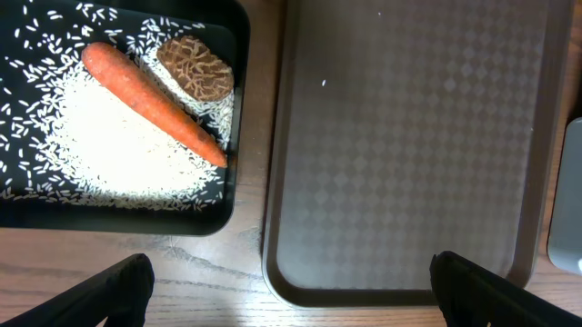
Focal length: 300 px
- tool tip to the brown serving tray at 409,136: 24.2 centimeters.
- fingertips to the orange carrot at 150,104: 19.2 centimeters.
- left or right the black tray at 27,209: Left.
